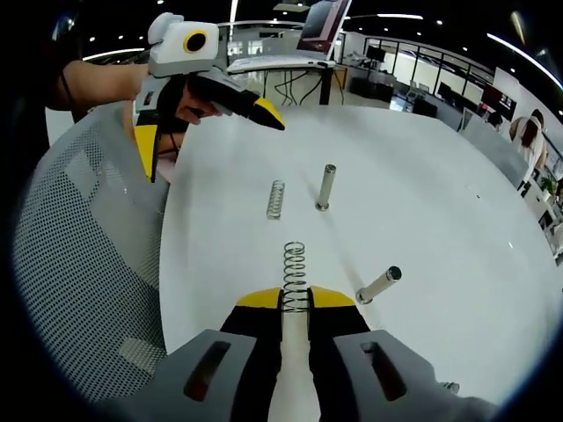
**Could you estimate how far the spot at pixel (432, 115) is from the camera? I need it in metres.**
Around 2.944 m.

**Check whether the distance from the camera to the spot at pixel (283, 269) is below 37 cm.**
yes

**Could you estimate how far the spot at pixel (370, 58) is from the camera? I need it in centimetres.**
Around 311.8 cm.

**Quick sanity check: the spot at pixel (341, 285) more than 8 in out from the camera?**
no

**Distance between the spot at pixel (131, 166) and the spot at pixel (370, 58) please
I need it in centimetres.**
It comes to 514.2 cm.

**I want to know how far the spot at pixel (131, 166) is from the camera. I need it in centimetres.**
Somewhere near 17.9 cm.

